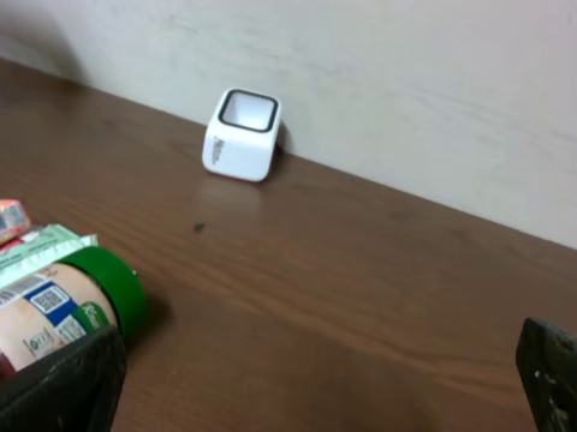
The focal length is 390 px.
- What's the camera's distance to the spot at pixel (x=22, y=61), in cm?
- Depth: 74.5 cm.
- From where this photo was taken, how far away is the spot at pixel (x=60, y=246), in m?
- Roughly 0.317 m from the viewpoint.
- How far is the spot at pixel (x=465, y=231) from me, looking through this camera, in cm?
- It's roughly 53.7 cm from the lens.
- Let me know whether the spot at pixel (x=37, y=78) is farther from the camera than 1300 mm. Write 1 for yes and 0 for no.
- 0
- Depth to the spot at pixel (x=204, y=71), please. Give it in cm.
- Depth: 63.0 cm.
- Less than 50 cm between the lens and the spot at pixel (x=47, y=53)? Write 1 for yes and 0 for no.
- 0
